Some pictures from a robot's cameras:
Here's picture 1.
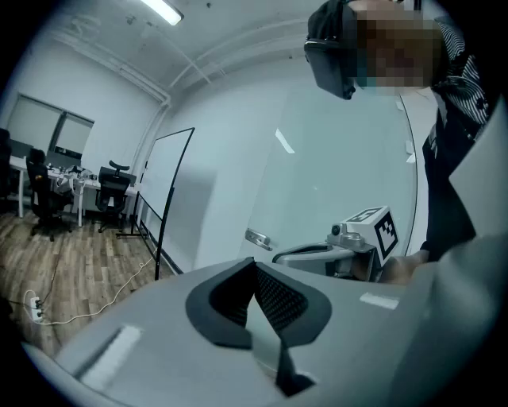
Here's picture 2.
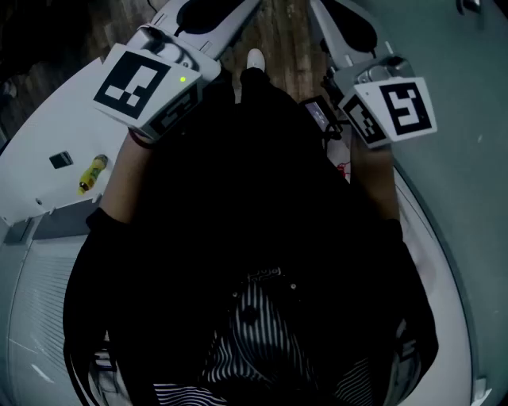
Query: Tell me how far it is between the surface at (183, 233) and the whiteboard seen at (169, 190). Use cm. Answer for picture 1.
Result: 60.5 cm
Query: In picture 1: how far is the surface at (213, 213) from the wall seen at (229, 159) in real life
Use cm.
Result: 65.8 cm
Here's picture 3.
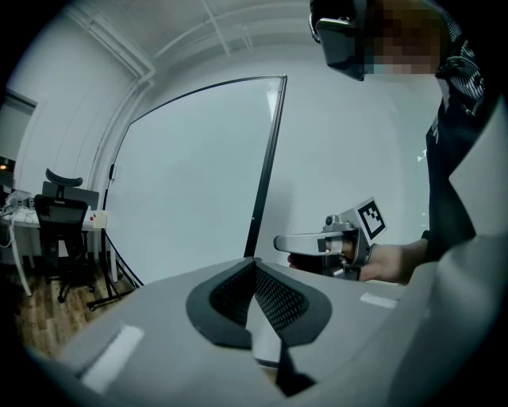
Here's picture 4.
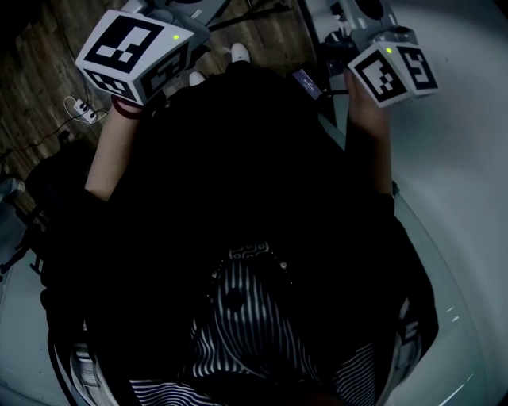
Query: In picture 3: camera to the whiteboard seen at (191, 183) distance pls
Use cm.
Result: 33.7 cm
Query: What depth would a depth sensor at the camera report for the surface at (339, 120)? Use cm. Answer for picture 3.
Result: 63.5 cm
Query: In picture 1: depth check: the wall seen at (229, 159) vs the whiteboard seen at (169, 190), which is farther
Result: the wall
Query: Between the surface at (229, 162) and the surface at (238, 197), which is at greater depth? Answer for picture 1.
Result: the surface at (229, 162)
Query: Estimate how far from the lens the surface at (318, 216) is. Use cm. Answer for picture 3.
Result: 60.4 cm
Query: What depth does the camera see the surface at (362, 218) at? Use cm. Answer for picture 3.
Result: 15.3 cm
